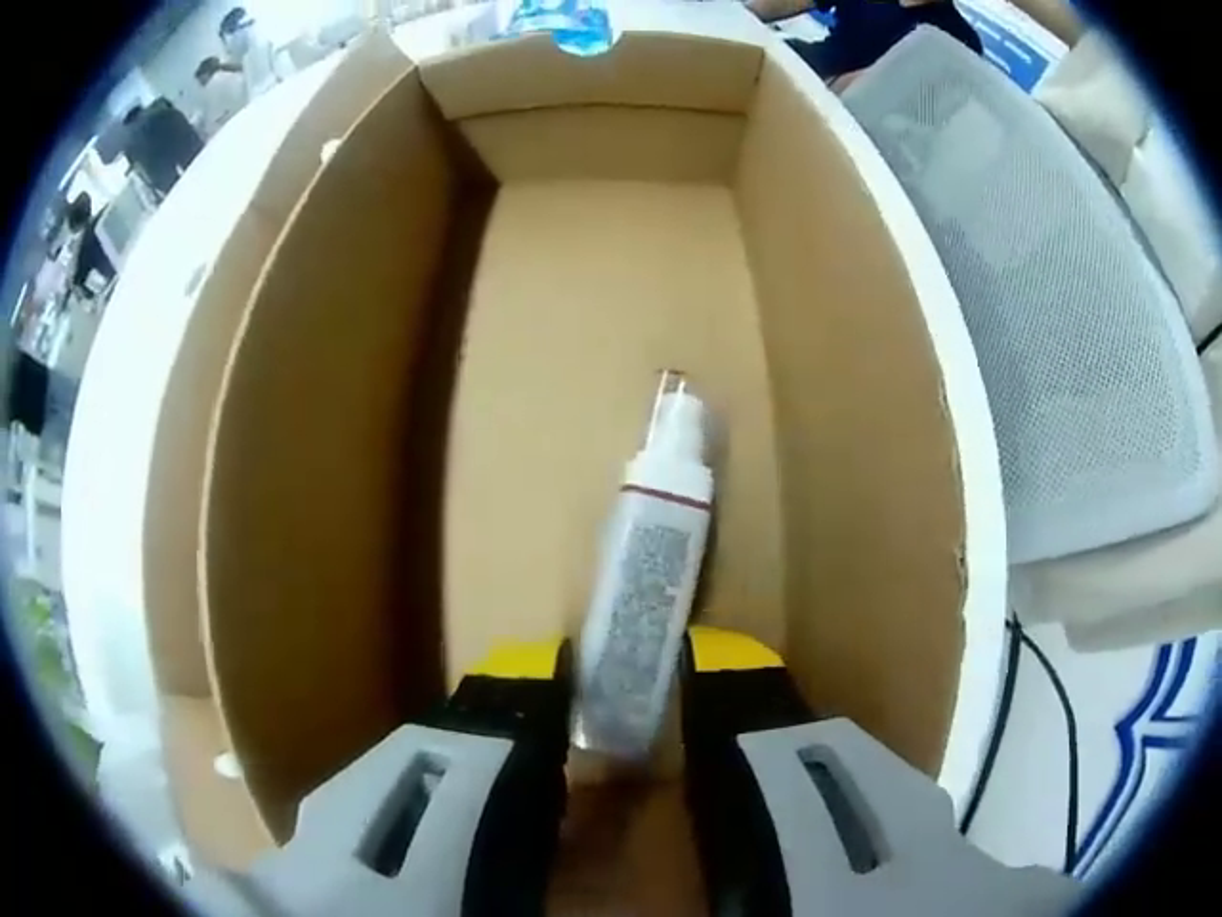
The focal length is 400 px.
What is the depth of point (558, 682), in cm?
8.3
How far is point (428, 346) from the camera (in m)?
0.153
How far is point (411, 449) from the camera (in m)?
0.143
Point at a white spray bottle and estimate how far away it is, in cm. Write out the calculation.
Pixel: (642, 583)
Edge pixels: (597, 557), (698, 580)
Size in the image = sqrt((698 - 597)^2 + (580 - 557)^2) = 104 px
Physical size ≈ 3.0 cm
Depth = focal length * physical size / size in the image = 400 * 3.0 / 104 = 11.5 cm
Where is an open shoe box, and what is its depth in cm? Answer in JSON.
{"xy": [306, 478], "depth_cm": 8.5}
